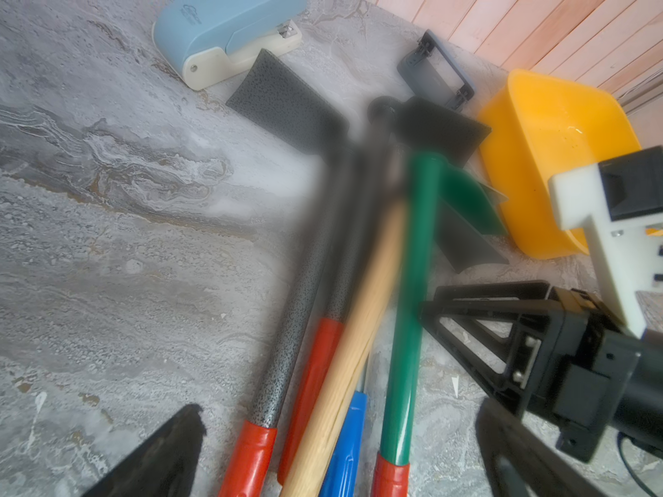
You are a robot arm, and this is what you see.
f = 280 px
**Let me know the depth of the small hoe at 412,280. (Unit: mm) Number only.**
215

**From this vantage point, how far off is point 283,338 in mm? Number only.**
203

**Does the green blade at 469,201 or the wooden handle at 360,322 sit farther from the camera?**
green blade

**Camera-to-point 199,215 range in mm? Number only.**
230

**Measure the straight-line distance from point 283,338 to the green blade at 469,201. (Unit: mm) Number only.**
219

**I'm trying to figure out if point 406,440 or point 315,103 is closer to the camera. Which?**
point 406,440

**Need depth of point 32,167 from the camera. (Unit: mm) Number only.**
199

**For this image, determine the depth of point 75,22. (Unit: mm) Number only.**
239

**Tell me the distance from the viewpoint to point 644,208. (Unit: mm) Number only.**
130

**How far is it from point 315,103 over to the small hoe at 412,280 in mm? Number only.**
153

